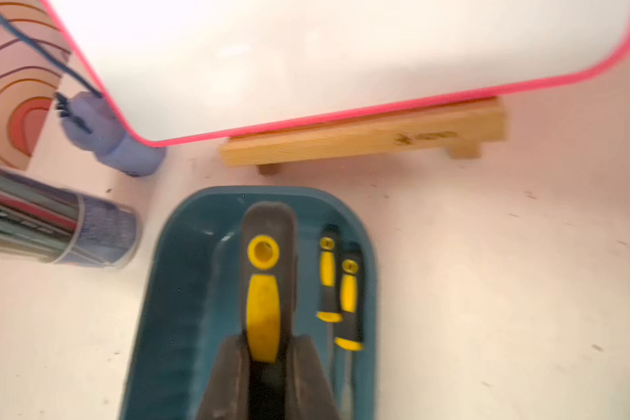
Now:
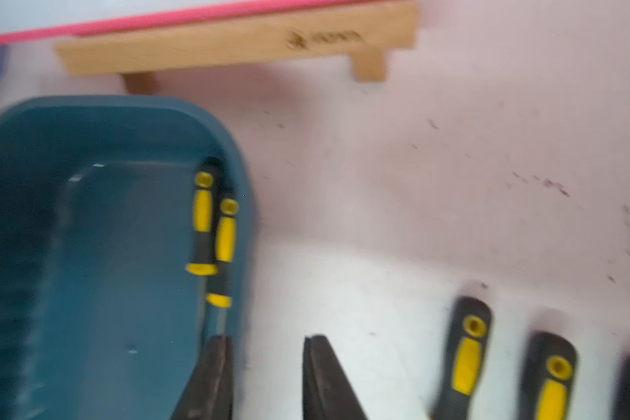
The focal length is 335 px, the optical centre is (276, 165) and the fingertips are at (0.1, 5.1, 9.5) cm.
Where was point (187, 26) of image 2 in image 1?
[314, 129]
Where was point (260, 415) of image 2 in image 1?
out of view
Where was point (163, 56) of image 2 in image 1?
[297, 152]
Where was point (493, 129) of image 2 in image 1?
[592, 199]
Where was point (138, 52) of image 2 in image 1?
[278, 150]
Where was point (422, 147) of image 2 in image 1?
[522, 215]
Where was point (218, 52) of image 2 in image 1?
[339, 149]
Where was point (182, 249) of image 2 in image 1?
[311, 299]
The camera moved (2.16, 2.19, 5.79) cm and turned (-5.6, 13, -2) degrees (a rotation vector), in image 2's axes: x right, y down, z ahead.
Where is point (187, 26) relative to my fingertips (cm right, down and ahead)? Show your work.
Same point in image 1: (314, 129)
Lens distortion: small, but non-square pixels can throw off triangulation
Depth ≈ 17.0 cm
Right of the camera ≈ -4.5 cm
Down from the camera ≈ -6.6 cm
From the fingertips = (right, down, depth) - fingertips = (-4.5, -6.6, 17.0) - (0.1, 5.1, 9.5) = (-4.6, -11.7, 7.5) cm
Is that point where the fingertips would close? no
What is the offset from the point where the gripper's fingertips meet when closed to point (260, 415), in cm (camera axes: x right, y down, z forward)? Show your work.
Same point in image 1: out of view, so can't triangulate
Depth ≈ 17.6 cm
Right of the camera ≈ -0.8 cm
Down from the camera ≈ 12.3 cm
From the fingertips = (right, down, depth) - fingertips = (-0.8, 12.3, 17.6) - (0.1, 5.1, 9.5) = (-0.9, 7.2, 8.1) cm
Is that point where the fingertips would close? no
